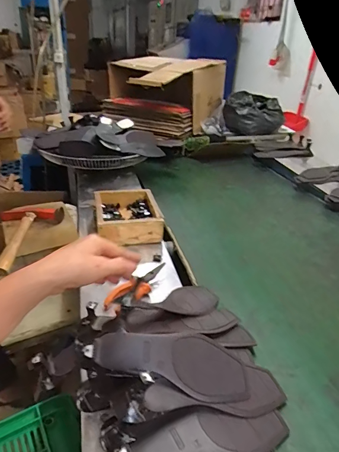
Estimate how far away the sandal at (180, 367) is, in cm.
45.4
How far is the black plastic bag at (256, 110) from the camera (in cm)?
176.1
